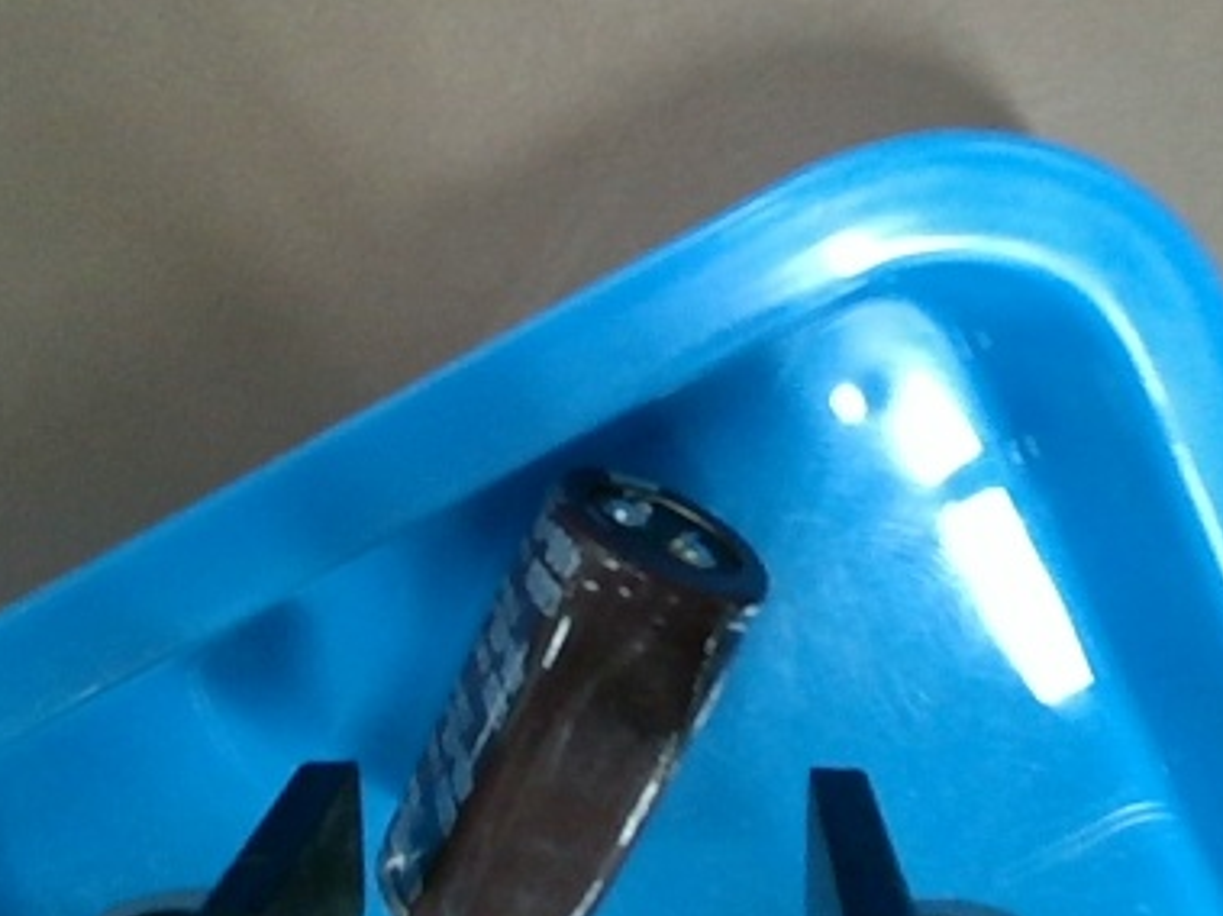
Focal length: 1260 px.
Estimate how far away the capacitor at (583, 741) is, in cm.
15.4
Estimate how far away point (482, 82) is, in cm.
15.1
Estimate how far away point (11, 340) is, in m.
0.156
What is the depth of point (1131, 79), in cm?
15.8
